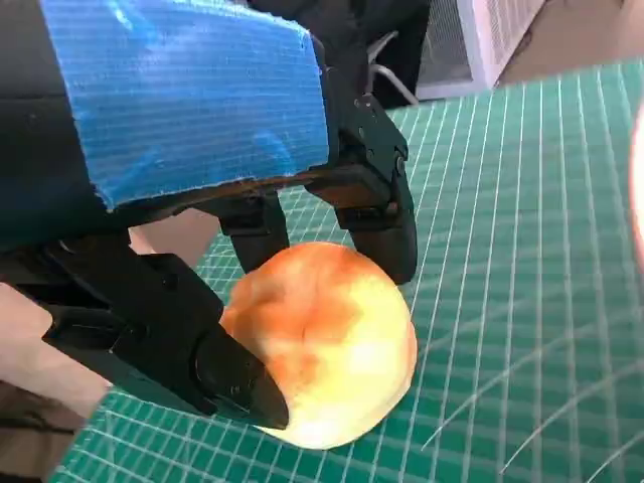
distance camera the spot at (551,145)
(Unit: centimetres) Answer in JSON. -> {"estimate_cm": 20.4}
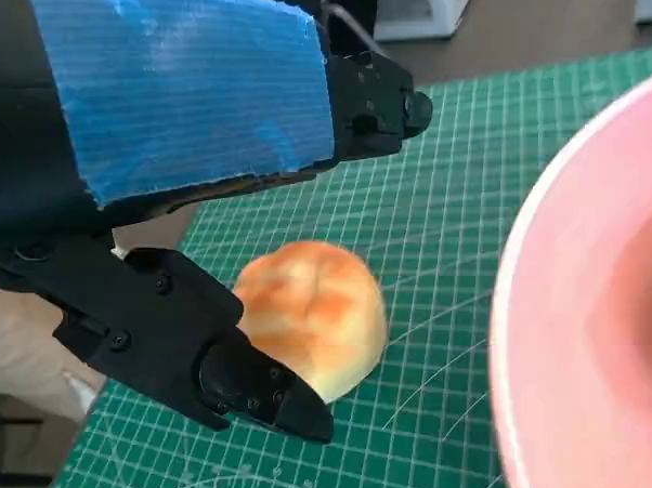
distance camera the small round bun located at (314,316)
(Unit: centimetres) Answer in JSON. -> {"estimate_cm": 17.1}
